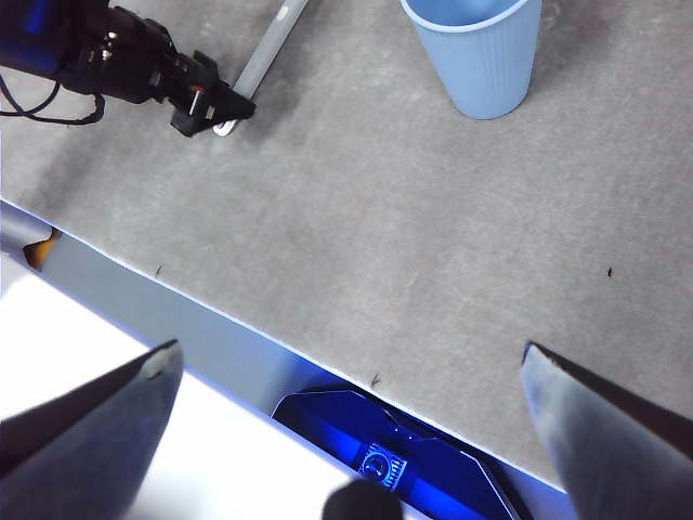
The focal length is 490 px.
Prompt: How long would a straight line from the spot at (494, 434) to the cup near (483, 55) be? (in centimetres) Reply in plain English.
Response: Measured in 3D, the distance from the spot at (494, 434) to the cup near (483, 55) is 22.2cm.

Prompt: Can you measure the spot at (65, 151) to the brush handle near (270, 44)? (in centimetres) Reply in plain English.
Response: The spot at (65, 151) and the brush handle near (270, 44) sit about 25.7cm from each other.

Prompt: Find the depth of the cup near (483, 55). (in centimetres) Reply in plain English.
Response: The cup near (483, 55) lies at roughly 28.2cm from the camera.

Prompt: What distance separates the spot at (501, 281) from the spot at (579, 144)? (in centimetres) Reply in plain English.
Response: The vector from the spot at (501, 281) to the spot at (579, 144) has a length of 10.7cm.

Prompt: What is the direct line distance between the spot at (476, 272) and the spot at (583, 200)? (in centimetres) Reply in plain English.
Response: The distance from the spot at (476, 272) to the spot at (583, 200) is 8.1cm.

Prompt: I'm checking: the brush handle near (270, 44) further than 100cm from the camera?
Response: No.

